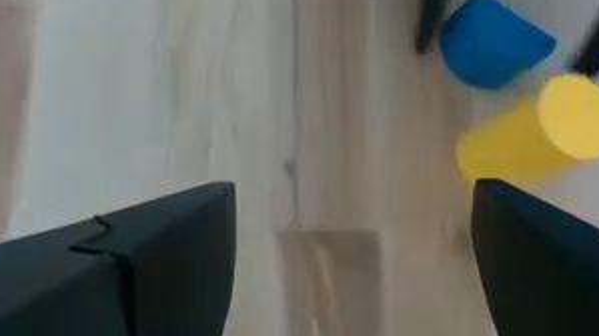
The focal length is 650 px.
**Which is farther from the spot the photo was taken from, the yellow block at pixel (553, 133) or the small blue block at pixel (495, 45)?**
The small blue block.

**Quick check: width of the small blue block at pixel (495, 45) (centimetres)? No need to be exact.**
4 centimetres.

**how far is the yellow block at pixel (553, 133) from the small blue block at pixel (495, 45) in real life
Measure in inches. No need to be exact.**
2 inches.

